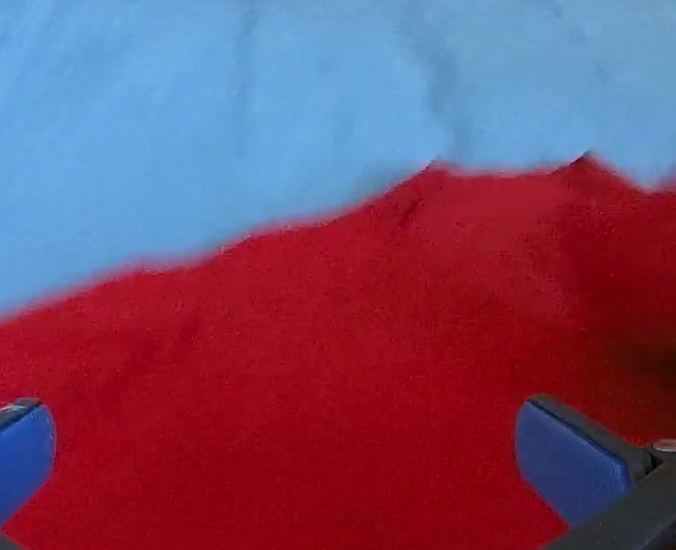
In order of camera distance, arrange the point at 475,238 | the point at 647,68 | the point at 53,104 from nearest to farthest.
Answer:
the point at 475,238
the point at 53,104
the point at 647,68

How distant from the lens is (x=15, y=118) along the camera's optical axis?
1.116ft

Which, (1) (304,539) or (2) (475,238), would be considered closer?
(1) (304,539)

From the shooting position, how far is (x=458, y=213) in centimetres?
30.9

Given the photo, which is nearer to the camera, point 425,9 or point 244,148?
point 244,148

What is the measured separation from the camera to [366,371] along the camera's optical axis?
24.5cm

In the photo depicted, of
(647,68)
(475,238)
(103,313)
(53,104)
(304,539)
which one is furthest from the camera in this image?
(647,68)

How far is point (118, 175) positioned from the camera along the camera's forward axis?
1.032 feet

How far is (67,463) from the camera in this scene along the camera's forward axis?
0.682 feet

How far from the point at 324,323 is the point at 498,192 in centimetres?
11.5

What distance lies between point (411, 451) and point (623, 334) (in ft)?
0.340

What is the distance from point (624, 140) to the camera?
0.371 metres

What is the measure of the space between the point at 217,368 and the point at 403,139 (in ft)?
0.547

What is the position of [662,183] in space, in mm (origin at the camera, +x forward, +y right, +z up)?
(345, 169, 45)

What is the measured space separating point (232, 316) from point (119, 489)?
0.079m

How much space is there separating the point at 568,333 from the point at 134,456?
163 mm

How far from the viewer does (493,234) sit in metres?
0.301

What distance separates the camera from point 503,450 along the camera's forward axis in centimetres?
22.5

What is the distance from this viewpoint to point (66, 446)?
0.695ft

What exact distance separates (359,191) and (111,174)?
0.113 m

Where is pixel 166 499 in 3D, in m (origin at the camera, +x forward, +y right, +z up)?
(0.204, -0.051, -0.068)

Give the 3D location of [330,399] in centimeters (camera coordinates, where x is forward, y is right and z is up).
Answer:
(23.6, -0.2, -4.1)

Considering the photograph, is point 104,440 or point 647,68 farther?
point 647,68
